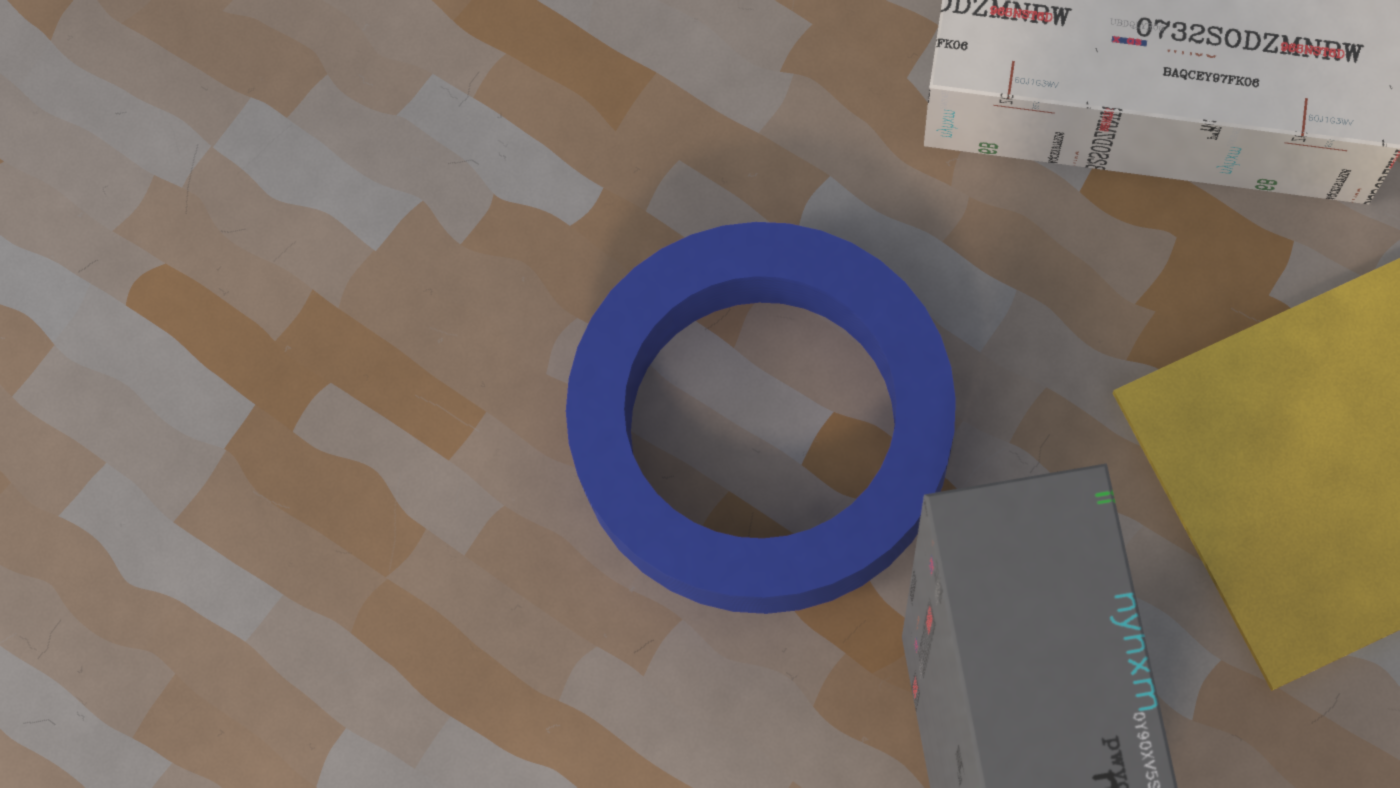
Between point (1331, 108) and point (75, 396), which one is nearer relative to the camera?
point (1331, 108)

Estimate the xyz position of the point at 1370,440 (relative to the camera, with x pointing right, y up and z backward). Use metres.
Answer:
(0.190, -0.013, -0.681)

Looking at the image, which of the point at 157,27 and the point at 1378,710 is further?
the point at 157,27

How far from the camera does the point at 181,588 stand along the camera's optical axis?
0.691 meters

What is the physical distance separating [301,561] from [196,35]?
17.0 cm

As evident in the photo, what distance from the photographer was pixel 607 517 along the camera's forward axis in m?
0.665

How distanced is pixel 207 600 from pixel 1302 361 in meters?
0.320

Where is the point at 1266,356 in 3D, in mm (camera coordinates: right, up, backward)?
(162, 11, -689)

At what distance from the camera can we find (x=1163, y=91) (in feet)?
2.193

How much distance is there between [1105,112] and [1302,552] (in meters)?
0.135

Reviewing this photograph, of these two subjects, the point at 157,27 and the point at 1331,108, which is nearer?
the point at 1331,108

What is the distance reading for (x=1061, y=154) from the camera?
0.704 meters

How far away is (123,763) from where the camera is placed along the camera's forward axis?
0.677 meters

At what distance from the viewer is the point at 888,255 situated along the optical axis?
70.7 cm

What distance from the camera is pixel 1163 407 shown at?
0.686 m

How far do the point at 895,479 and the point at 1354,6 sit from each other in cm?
18.5

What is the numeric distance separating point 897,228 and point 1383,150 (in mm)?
139

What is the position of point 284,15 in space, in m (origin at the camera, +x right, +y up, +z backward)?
(-0.127, 0.116, -0.739)

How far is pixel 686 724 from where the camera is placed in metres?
0.672

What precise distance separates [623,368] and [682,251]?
1.51 inches

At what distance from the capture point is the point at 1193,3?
2.215 ft
